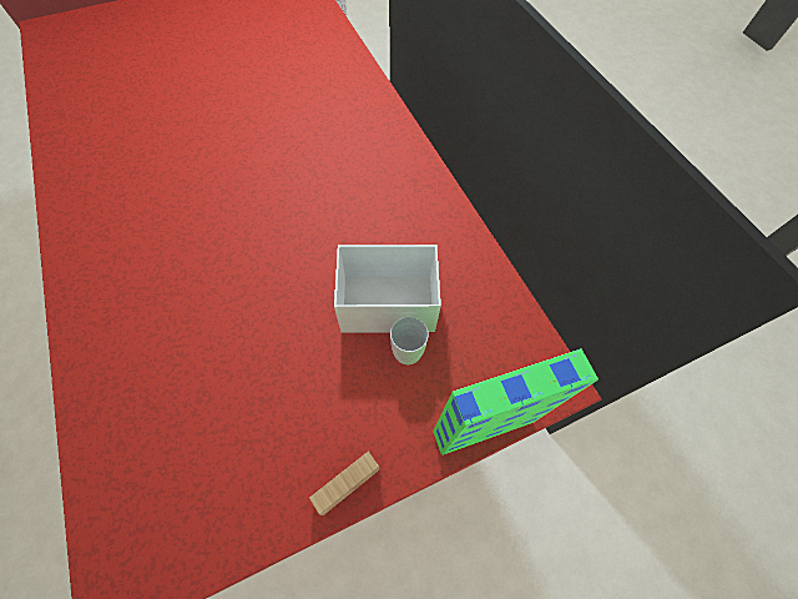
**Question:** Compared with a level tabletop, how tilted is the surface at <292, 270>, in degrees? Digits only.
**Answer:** 0

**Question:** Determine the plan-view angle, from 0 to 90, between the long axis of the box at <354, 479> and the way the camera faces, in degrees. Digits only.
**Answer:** 51

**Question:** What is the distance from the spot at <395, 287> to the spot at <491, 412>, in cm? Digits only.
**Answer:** 36.2

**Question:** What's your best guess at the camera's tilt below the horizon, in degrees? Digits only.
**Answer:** 63

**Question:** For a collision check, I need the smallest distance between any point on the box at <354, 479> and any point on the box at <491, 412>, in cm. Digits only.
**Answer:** 9.2

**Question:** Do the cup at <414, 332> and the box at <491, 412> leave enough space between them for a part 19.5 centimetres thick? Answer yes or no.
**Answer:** No.

